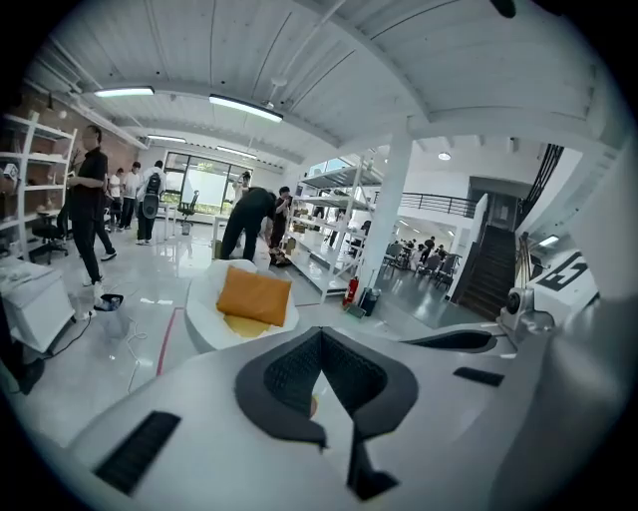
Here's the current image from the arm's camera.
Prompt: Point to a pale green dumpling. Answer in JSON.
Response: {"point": null}

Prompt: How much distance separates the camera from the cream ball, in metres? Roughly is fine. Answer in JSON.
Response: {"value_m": null}

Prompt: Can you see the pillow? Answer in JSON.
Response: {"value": true}

